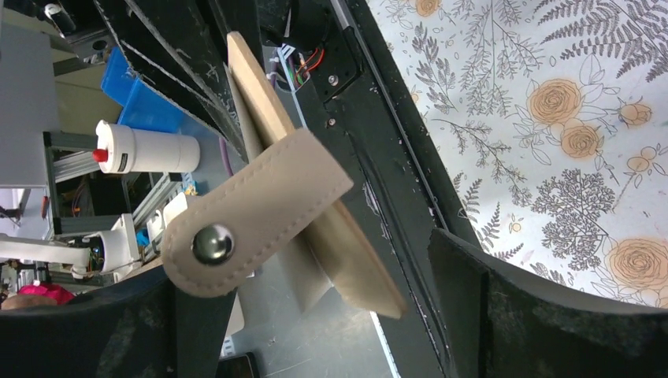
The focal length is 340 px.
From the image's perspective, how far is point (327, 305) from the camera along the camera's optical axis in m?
0.47

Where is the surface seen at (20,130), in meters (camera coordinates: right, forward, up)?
(-1.682, 1.788, 0.332)

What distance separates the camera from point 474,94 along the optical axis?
0.34m

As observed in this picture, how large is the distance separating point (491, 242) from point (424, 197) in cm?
8.2

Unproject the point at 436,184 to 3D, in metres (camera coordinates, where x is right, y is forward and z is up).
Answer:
(0.108, 0.371, 0.009)

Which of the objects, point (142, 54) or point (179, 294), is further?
point (142, 54)

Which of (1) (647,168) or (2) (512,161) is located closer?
(1) (647,168)

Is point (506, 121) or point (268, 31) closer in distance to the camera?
point (506, 121)

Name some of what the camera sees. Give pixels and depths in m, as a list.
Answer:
- rounded strap (261, 208): 0.082 m

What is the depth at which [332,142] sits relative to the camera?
458 millimetres

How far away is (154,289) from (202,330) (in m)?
0.03

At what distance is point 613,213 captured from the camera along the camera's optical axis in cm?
27.2

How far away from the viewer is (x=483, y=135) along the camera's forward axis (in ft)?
1.11

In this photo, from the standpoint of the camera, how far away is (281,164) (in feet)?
0.28

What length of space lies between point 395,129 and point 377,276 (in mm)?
322

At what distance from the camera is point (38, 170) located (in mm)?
1792

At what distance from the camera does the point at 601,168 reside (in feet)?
0.91

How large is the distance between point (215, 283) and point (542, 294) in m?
0.07
